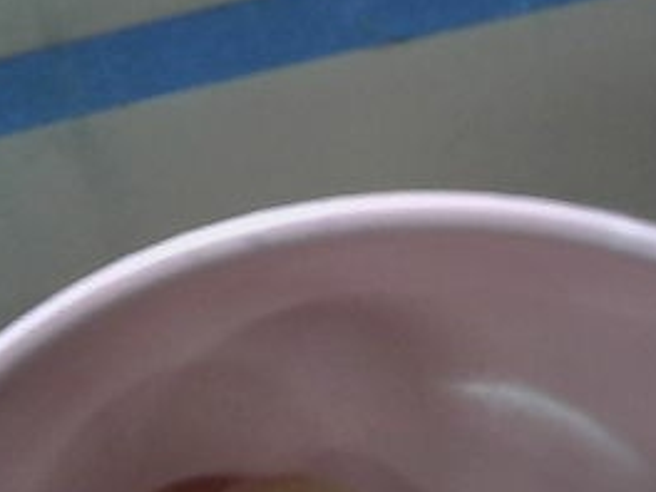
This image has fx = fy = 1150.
Camera distance of the surface at (185, 341) (m)?
=> approx. 0.14 m
Where along the depth axis is the surface at (545, 381), counting from the camera (m)?
=> approx. 0.15 m
Tell me how far into the scene the surface at (602, 373) sits, measured from the camera. Report lengths in m.
=> approx. 0.14 m
Tell me the distance from the viewpoint to the surface at (224, 98). Report lengths in m.
=> approx. 0.16 m
For the log: distance between the surface at (185, 341) and the surface at (567, 321) (m)?
=> approx. 0.05 m
How far back from the lens is the surface at (607, 11) (m)?
=> approx. 0.15 m
